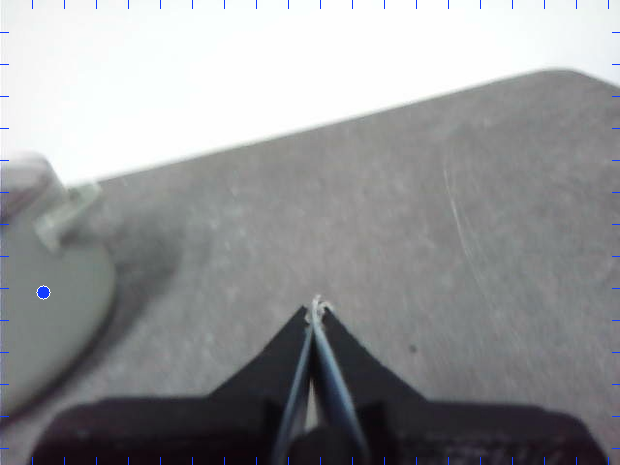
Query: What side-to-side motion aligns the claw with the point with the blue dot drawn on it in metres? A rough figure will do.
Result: Left: 0.21 m.
